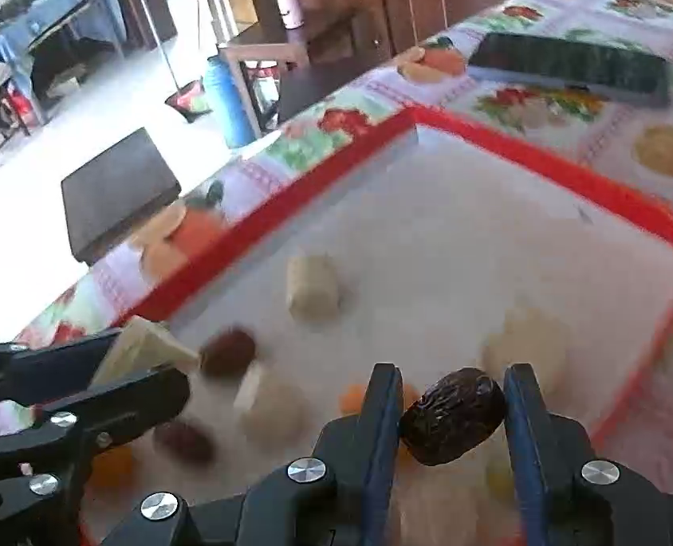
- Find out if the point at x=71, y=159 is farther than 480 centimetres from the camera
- no
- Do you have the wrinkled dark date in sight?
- yes
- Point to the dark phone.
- x=571, y=64
